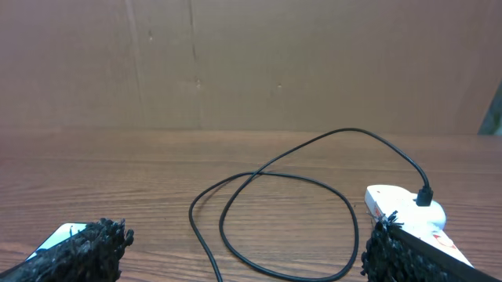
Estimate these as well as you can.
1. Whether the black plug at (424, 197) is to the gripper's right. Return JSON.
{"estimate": true}
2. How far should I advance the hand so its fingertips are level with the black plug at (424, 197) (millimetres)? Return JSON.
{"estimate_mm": 163}
